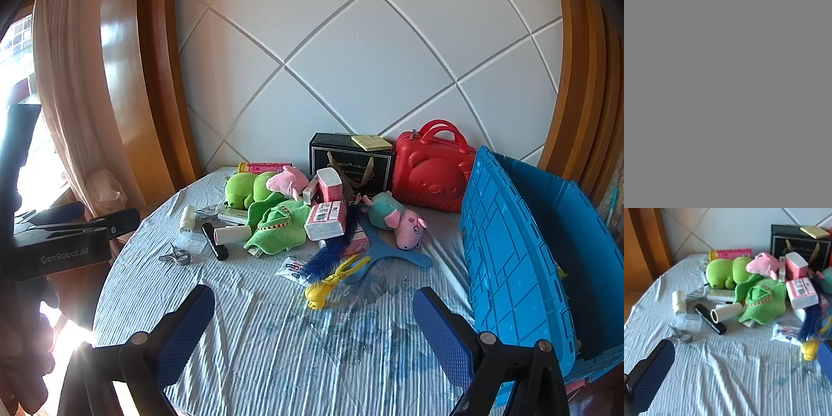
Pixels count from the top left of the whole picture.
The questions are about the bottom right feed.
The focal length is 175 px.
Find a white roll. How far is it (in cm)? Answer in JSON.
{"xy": [727, 312], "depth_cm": 56.7}
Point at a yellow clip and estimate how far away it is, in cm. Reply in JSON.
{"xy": [809, 350], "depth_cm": 46.3}
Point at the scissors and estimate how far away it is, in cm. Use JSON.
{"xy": [681, 336], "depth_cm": 55.2}
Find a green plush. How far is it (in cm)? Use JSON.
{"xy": [723, 272], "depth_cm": 68.4}
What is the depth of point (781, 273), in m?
0.628
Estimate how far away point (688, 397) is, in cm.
40.4
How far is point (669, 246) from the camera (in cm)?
89.4
